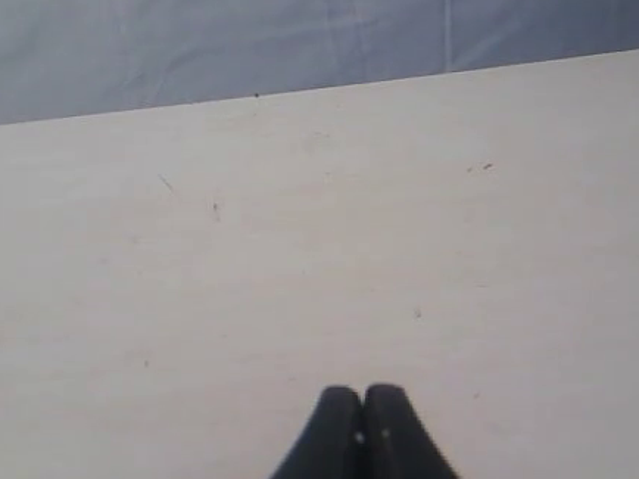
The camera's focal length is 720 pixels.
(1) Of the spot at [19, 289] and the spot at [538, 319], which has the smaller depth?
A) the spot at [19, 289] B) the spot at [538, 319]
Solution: B)
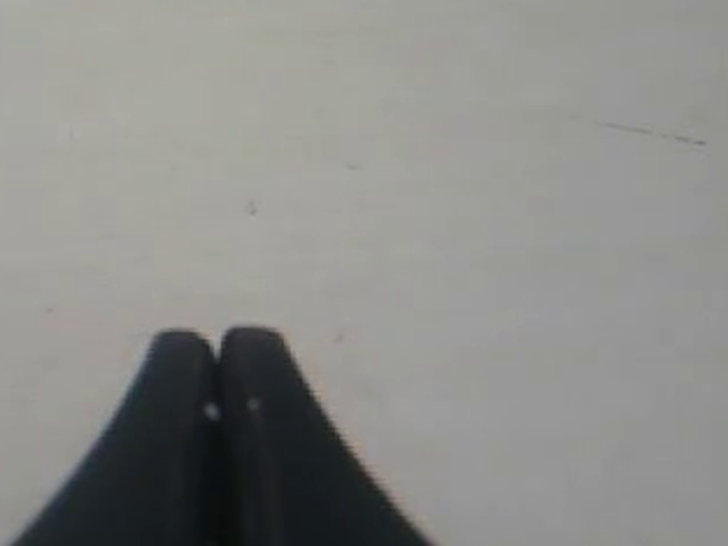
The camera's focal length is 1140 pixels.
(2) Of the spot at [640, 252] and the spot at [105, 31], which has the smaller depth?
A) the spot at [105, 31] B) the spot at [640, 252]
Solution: B)
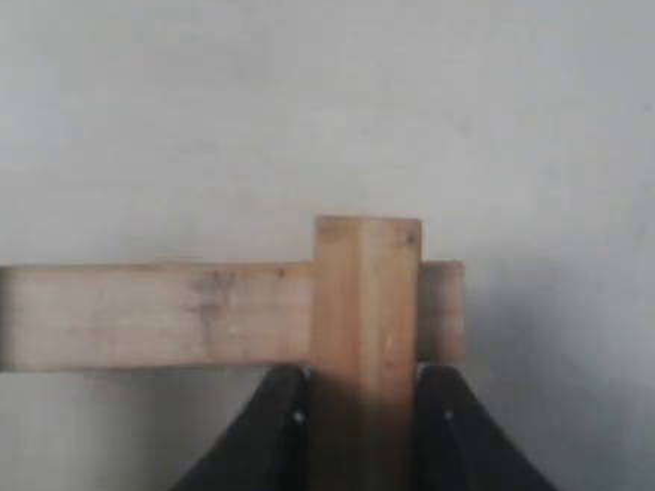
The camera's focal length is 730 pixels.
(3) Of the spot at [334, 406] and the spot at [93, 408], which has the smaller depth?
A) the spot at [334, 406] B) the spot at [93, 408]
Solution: A)
